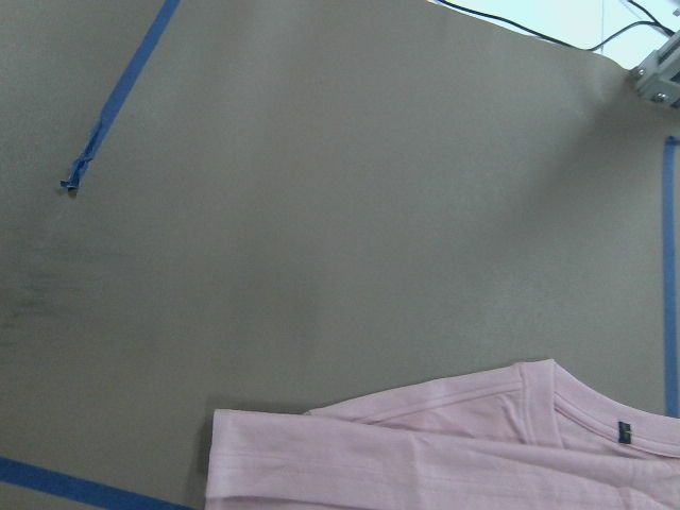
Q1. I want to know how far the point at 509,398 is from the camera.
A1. 293 millimetres

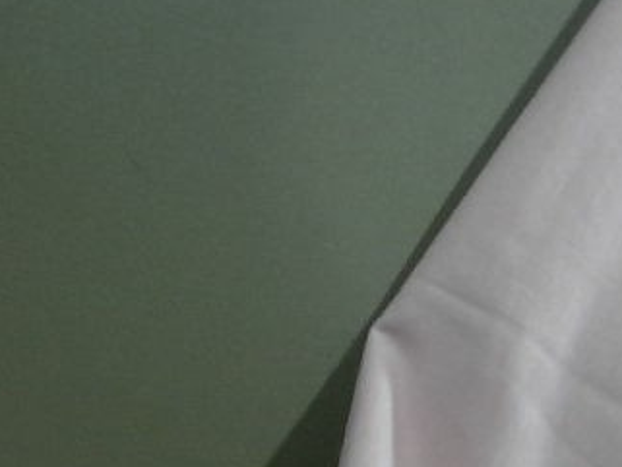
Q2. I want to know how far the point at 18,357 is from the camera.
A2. 189 millimetres

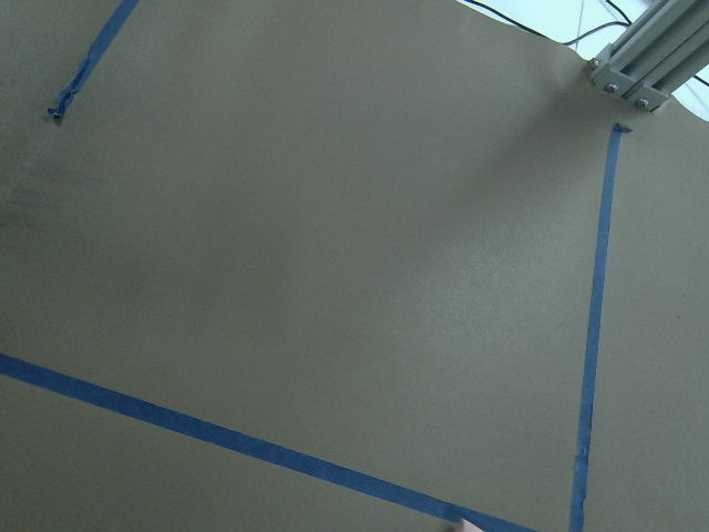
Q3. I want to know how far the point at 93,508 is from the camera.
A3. 262 millimetres

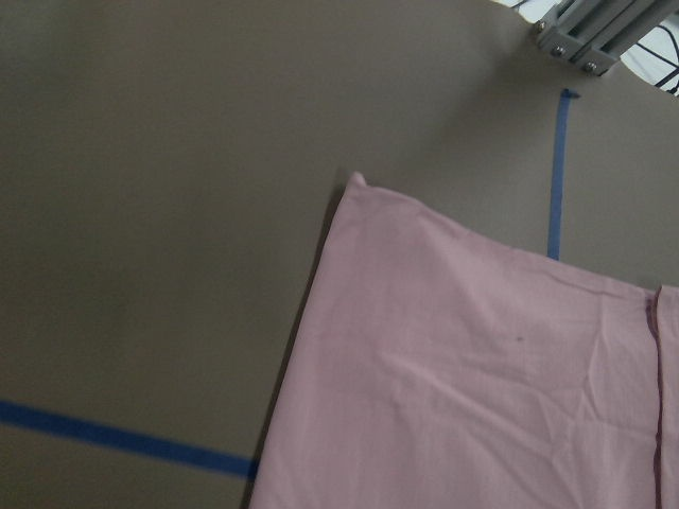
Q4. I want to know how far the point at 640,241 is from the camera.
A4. 395 millimetres

